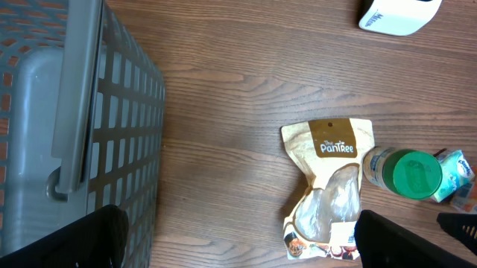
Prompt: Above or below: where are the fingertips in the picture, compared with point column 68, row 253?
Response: Above.

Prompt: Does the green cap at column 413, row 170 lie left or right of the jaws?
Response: Right.

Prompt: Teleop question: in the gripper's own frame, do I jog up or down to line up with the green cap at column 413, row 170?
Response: Down.

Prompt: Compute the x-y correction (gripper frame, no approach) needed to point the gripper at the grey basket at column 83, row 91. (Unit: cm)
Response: 8.4 centimeters to the left; 3.6 centimeters up.

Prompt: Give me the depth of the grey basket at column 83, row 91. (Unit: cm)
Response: 13.1 centimeters.

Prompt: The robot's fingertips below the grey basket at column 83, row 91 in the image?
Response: Yes.

